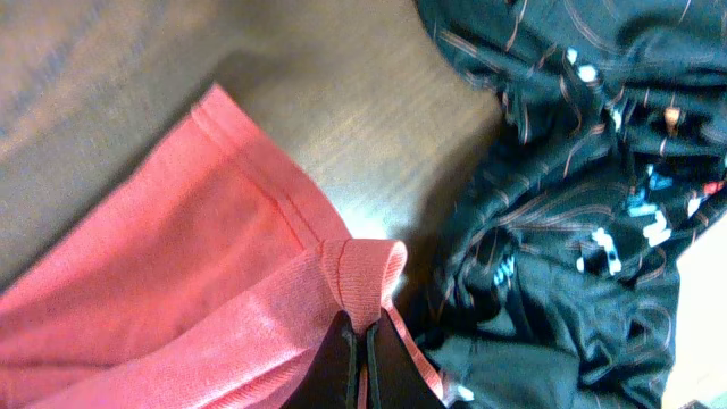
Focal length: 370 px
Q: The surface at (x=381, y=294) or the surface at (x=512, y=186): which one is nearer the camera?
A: surface at (x=381, y=294)
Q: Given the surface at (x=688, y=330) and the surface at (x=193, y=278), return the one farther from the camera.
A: surface at (x=688, y=330)
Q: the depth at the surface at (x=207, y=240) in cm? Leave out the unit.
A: 19
